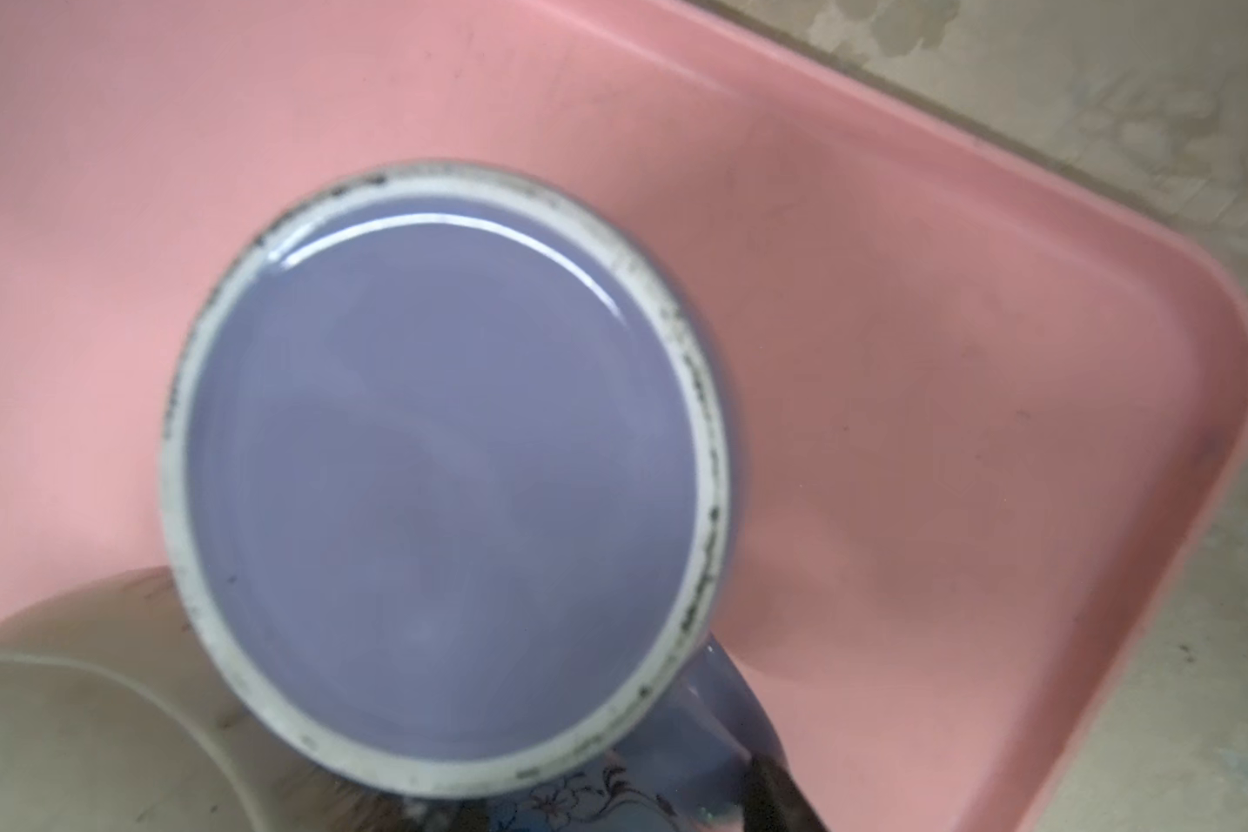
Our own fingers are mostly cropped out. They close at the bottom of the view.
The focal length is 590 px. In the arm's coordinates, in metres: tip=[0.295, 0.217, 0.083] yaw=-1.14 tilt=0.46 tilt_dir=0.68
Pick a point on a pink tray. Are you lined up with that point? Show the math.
Pink tray: at (995, 356)
Where the gripper would land: (641, 658)
Gap right in the picture ≈ 0.088 m
Gap up in the picture ≈ 0.075 m
Picture right, in the arm's axes = (cos(yaw), sin(yaw)) = (cos(-1.14), sin(-1.14)) = (0.418, -0.909)
Picture up, in the arm's axes = (-sin(yaw), cos(yaw)) = (0.909, 0.418)
Move = gap right × picture right + gap up × picture up = 0.088 × (0.418, -0.909) + 0.075 × (0.909, 0.418) = (0.105, -0.049) m
Goal = tip + move = (0.295, 0.217) + (0.105, -0.049) = (0.400, 0.168) m
Length of the move = √(0.105² + (-0.049)²) = 0.116 m
Lined up (within 0.02 m)? 0.116 ≥ 0.02, so no
